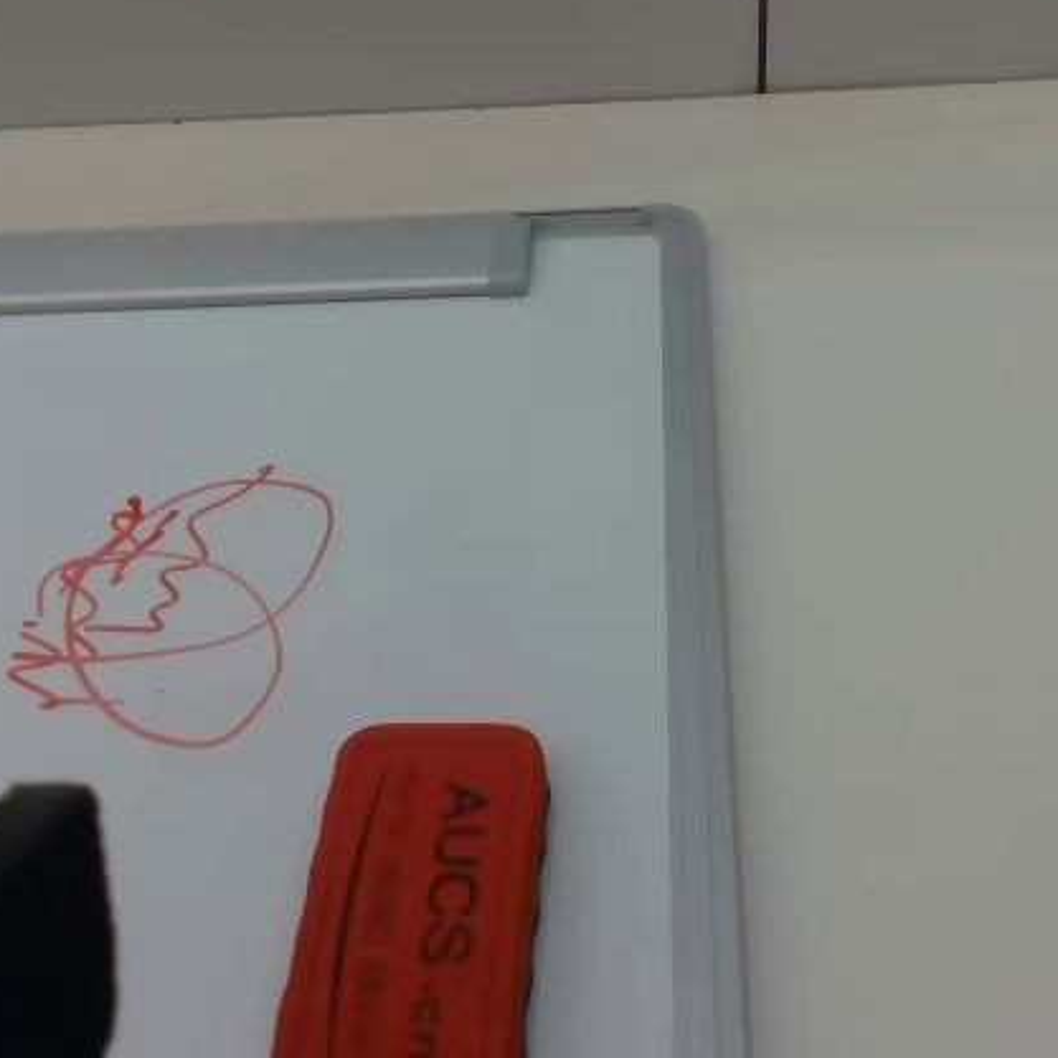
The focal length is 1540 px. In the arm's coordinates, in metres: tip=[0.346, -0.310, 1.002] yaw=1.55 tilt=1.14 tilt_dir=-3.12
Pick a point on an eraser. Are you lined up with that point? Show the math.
Eraser: pixel (412, 891)
Spot straight below the gripper: below the picture
Offset right in the picture ≈ -0.060 m
Offset up in the picture ≈ 0.124 m
Picture right, in the arm's axes = (cos(yaw), sin(yaw)) = (cos(1.55), sin(1.55)) = (0.021, 1.000)
Picture up, in the arm's axes = (-sin(yaw), cos(yaw)) = (-1.000, 0.021)
Move = offset right × picture right + offset up × picture up = -0.060 × (0.021, 1.000) + 0.124 × (-1.000, 0.021) = (-0.125, -0.057) m
New position = tip + move = (0.346, -0.310) + (-0.125, -0.057) = (0.221, -0.367) m
Distance to move = √((-0.125)² + (-0.057)²) = 0.137 m
Lined up (within 0.02 m)? 0.137 ≥ 0.02, so no
